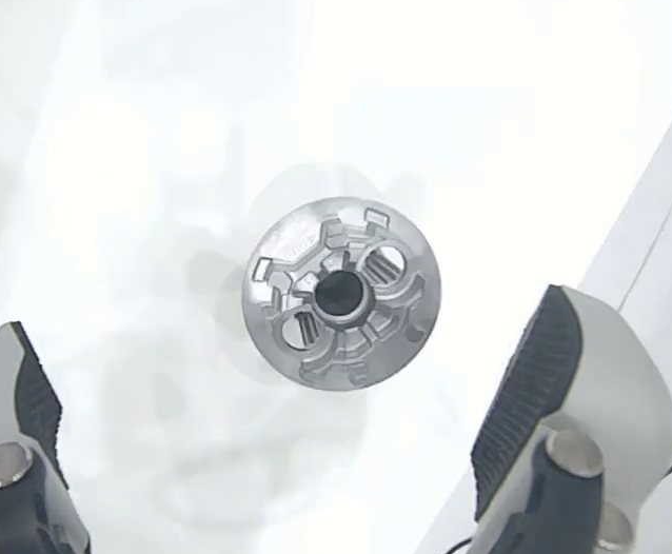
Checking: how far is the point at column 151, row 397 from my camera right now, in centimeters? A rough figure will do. 21 centimeters
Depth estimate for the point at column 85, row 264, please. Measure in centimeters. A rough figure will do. 19 centimeters
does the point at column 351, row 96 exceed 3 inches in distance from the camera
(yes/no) yes
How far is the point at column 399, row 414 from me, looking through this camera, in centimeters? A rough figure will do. 22 centimeters
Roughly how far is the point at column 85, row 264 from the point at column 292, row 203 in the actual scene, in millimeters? 82 millimeters
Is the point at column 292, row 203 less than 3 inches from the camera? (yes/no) no
